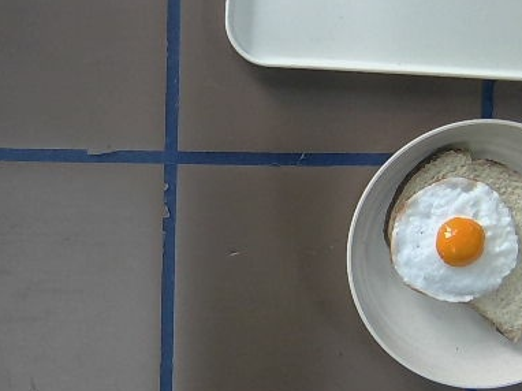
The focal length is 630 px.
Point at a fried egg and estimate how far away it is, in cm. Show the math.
Position in the image: (454, 234)
Edges: (391, 239), (517, 239)
Apparent size = 517 − 391 = 126 px
Physical size ≈ 8.9 cm
Depth = focal length × physical size ÷ apparent size = 630 × 8.9 ÷ 126 = 44.5 cm
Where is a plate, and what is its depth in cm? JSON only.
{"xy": [442, 341], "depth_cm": 49.0}
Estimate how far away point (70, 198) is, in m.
0.49
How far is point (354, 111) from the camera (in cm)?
48.4
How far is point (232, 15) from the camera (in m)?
0.48
